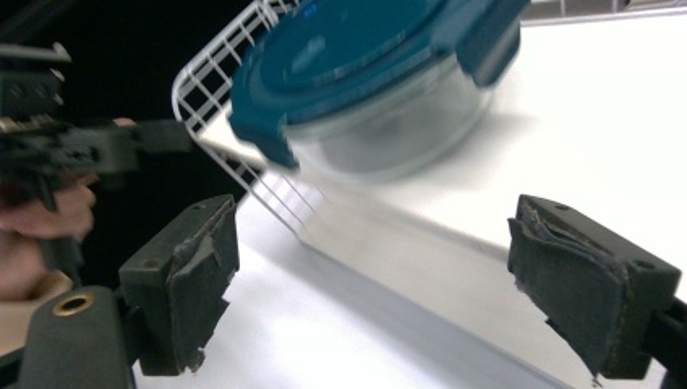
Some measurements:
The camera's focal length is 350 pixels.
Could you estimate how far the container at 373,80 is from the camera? About 13.4cm.
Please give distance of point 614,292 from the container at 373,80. Close to 10.1cm.
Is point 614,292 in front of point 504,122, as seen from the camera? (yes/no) yes
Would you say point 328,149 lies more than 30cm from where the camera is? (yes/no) no
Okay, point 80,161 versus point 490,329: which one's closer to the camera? Pretty sure it's point 80,161.
